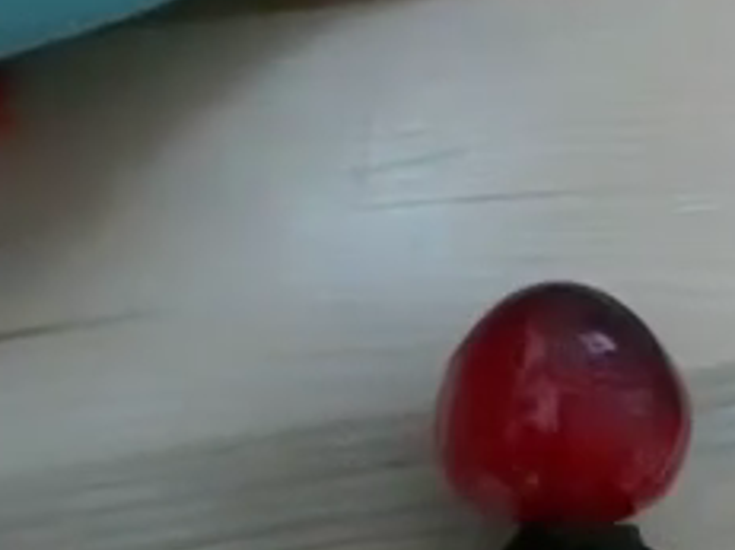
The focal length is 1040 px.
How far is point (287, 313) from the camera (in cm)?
11.2
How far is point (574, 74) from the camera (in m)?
0.117
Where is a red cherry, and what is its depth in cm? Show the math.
Location: (555, 405)
Edges: (440, 403), (685, 403)
Span in pixels = 685 - 440 = 245 px
Actual span ≈ 2.5 cm
Depth = focal length · actual span / span in pixels = 1040 · 2.5 / 245 = 10.6 cm
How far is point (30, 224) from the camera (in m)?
0.108
